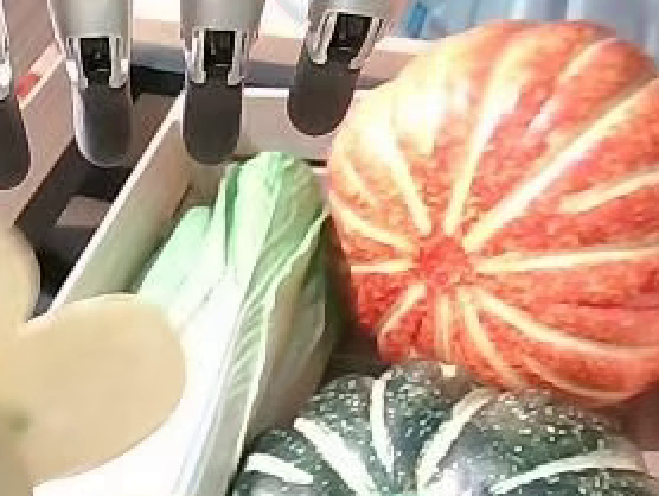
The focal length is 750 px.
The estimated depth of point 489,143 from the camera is 418mm.
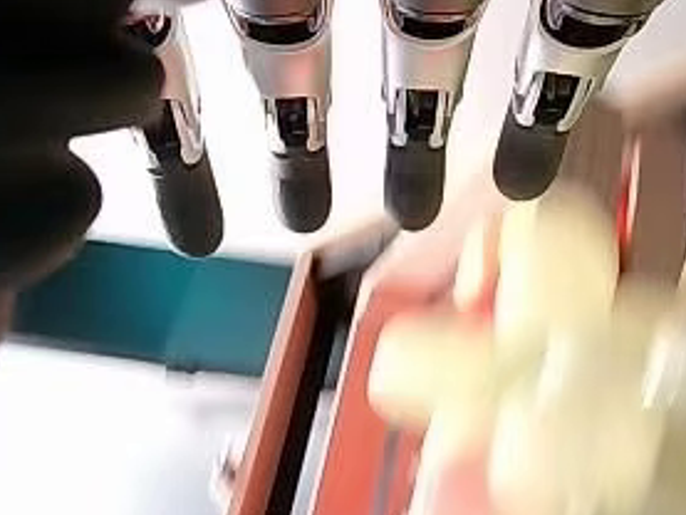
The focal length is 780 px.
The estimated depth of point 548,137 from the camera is 164mm.
